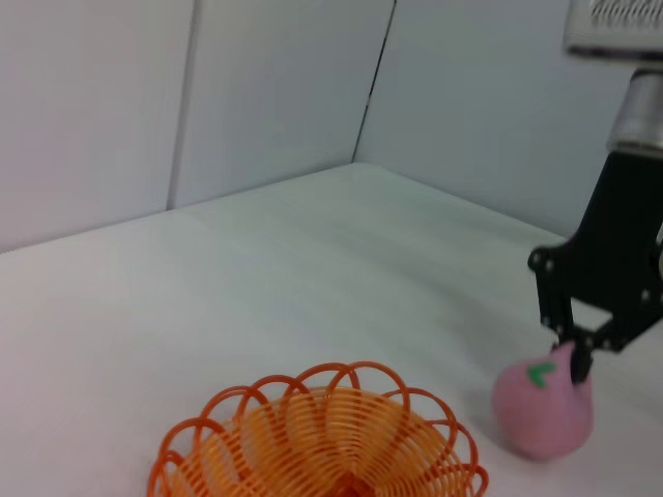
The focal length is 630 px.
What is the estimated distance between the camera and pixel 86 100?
0.457 meters

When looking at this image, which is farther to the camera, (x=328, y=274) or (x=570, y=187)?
(x=570, y=187)

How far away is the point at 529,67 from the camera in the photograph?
0.778m

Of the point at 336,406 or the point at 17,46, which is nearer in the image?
the point at 336,406

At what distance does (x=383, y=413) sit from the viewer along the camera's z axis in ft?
1.123

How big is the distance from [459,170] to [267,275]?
1.410 feet

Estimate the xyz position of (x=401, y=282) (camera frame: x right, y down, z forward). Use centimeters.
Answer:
(6.8, 2.7, 55.8)

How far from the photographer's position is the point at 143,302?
43.1 centimetres

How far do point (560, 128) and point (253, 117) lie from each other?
1.274 ft

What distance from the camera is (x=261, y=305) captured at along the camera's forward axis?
46.4 centimetres

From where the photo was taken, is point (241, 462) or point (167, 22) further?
point (167, 22)

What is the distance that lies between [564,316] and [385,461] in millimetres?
135

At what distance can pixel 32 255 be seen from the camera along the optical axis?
1.490ft

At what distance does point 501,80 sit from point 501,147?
0.084 metres

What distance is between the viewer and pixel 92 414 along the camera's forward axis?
1.071ft

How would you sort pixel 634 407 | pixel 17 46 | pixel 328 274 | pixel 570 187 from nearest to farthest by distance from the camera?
1. pixel 17 46
2. pixel 634 407
3. pixel 328 274
4. pixel 570 187

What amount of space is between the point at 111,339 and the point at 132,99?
20.3 cm

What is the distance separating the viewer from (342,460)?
32.2 cm

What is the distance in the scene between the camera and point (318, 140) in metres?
0.783

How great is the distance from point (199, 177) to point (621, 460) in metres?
0.421

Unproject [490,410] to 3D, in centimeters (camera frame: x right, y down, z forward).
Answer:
(10.7, 10.3, 41.0)

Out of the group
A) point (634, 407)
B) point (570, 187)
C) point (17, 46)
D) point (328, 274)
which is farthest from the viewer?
point (570, 187)

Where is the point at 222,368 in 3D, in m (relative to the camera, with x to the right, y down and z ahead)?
(-0.062, 0.071, 0.386)
